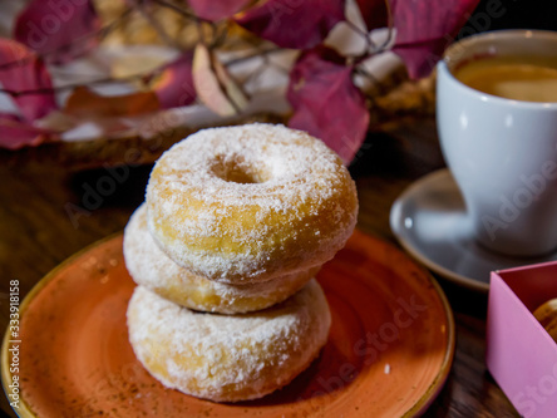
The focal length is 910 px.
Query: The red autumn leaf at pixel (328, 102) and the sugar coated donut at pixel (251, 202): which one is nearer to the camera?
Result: sugar coated donut
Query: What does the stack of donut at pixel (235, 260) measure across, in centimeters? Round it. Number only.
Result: 8
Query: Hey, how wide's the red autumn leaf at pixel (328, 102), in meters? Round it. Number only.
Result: 0.04
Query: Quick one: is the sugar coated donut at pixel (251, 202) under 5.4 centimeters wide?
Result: No.
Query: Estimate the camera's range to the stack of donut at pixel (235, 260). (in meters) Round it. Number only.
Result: 0.34
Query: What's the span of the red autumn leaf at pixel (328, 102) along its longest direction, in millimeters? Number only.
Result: 58
